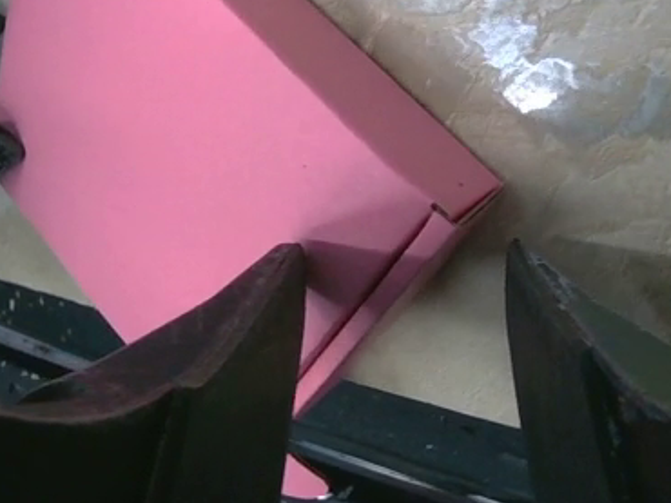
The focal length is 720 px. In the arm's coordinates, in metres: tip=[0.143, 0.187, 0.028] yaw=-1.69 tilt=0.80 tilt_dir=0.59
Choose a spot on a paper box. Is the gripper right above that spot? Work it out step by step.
Paper box: at (202, 124)
Going straight down, the gripper lands at: (404, 258)
Gap right in the image: about -0.046 m
Gap up in the image: about 0.025 m
Image right, in the arm's axes = (cos(yaw), sin(yaw)) = (cos(-1.69), sin(-1.69)) = (-0.119, -0.993)
Image up, in the arm's axes = (-sin(yaw), cos(yaw)) = (0.993, -0.119)
Move = gap right * image right + gap up * image up = -0.046 * (-0.119, -0.993) + 0.025 * (0.993, -0.119) = (0.030, 0.043) m
Target = tip + move = (0.143, 0.187) + (0.030, 0.043) = (0.173, 0.230) m
Distance to move = sqrt(0.030^2 + 0.043^2) = 0.052 m
Lined up (within 0.02 m)? 0.052 >= 0.02, so no
